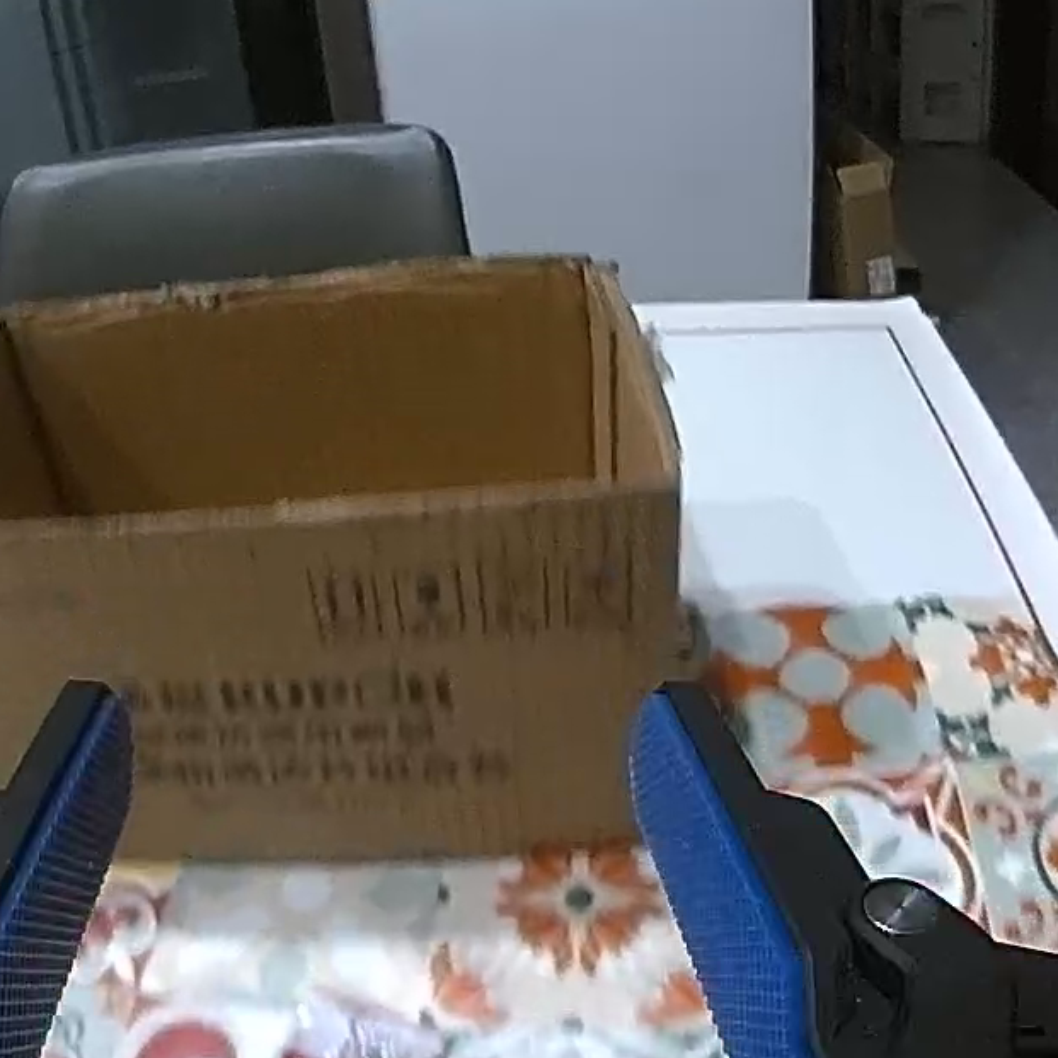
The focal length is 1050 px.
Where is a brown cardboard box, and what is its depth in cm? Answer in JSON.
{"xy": [362, 532], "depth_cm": 25.4}
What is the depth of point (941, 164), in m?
2.968
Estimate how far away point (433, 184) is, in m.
0.727
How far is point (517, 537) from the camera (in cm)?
25.3
